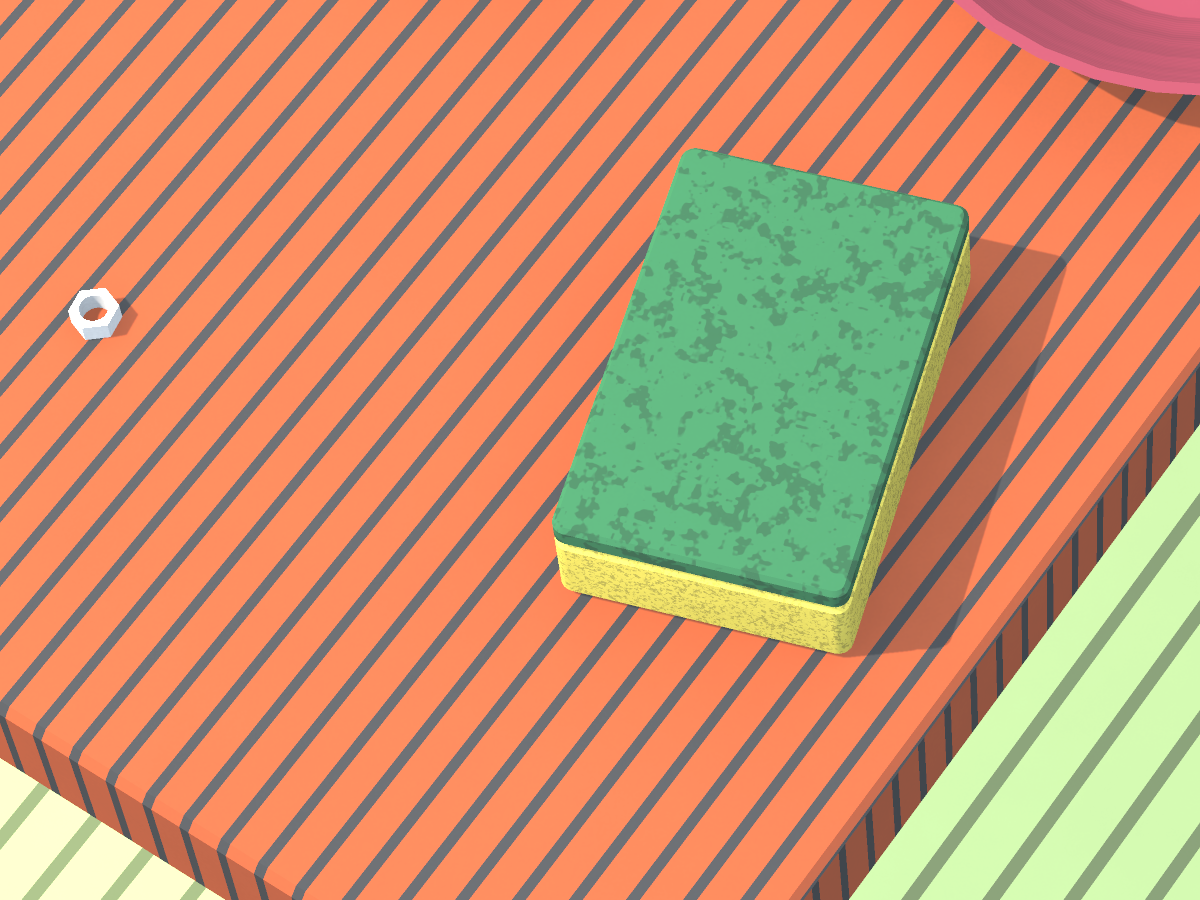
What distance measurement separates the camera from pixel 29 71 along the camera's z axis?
1225 millimetres

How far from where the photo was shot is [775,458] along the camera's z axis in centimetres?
113.0

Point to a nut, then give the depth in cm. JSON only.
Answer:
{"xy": [89, 303], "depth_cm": 119.0}

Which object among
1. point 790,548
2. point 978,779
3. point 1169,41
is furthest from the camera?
point 978,779

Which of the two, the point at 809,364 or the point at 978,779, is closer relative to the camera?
the point at 809,364

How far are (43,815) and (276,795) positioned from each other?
931 mm

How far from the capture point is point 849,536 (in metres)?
1.119

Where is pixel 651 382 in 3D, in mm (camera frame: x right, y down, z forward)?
(11, -14, 1141)

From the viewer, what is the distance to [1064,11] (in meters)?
1.199

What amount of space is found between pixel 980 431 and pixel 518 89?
13.5 cm

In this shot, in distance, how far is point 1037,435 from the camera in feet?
3.804

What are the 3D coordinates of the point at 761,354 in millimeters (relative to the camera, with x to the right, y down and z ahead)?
(34, -20, 1143)

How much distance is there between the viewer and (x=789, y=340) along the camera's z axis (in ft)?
3.753

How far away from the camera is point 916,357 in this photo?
3.739ft

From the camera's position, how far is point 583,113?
1209 mm

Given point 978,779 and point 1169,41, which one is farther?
point 978,779

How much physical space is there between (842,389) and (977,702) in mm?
72

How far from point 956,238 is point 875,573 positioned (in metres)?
0.073
